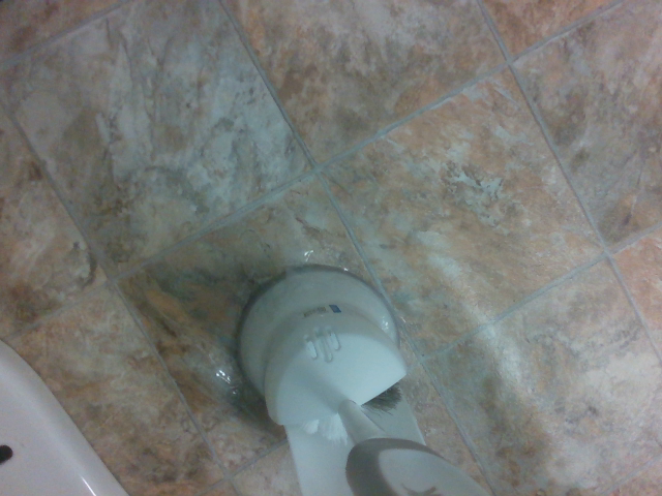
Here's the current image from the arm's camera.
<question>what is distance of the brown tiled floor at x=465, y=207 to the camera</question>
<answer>~56 cm</answer>
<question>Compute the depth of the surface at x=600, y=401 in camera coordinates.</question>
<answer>~58 cm</answer>
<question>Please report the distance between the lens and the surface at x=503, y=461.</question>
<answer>~57 cm</answer>
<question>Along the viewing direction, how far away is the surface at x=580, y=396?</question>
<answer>~58 cm</answer>
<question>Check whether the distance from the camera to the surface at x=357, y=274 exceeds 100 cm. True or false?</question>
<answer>false</answer>
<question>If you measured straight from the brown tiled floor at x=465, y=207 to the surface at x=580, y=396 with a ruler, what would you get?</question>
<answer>~20 cm</answer>
